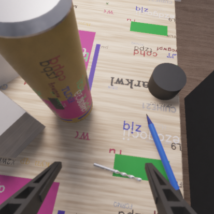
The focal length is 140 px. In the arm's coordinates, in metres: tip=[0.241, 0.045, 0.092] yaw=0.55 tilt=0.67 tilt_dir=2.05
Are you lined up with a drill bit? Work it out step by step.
Drill bit: pixel (115, 171)
Going straight down, the gripper lands at: (104, 166)
Gap right in the picture ≈ 0.014 m
Gap up in the picture ≈ -0.005 m
Picture right, in the arm's axes = (cos(yaw), sin(yaw)) = (cos(0.55), sin(0.55)) = (0.853, 0.523)
Picture up, in the arm's axes = (-sin(yaw), cos(yaw)) = (-0.523, 0.853)
Move = gap right × picture right + gap up × picture up = 0.014 × (0.853, 0.523) + (-0.005) × (-0.523, 0.853) = (0.015, 0.003) m
Target = tip + move = (0.241, 0.045) + (0.015, 0.003) = (0.256, 0.048) m
Length of the move = √(0.015² + 0.003²) = 0.015 m
Lined up (within 0.02 m)? 0.015 < 0.02, so yes
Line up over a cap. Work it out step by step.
Cap: pixel (166, 81)
Going straight down, the gripper lands at: (104, 166)
Gap right in the picture ≈ 0.079 m
Gap up in the picture ≈ 0.109 m
Picture right, in the arm's axes = (cos(yaw), sin(yaw)) = (cos(0.55), sin(0.55)) = (0.853, 0.523)
Picture up, in the arm's axes = (-sin(yaw), cos(yaw)) = (-0.523, 0.853)
Move = gap right × picture right + gap up × picture up = 0.079 × (0.853, 0.523) + 0.109 × (-0.523, 0.853) = (0.010, 0.134) m
Target = tip + move = (0.241, 0.045) + (0.010, 0.134) = (0.251, 0.179) m
Length of the move = √(0.010² + 0.134²) = 0.134 m
Lined up before the move (within 0.02 m)? 0.134 ≥ 0.02, so no
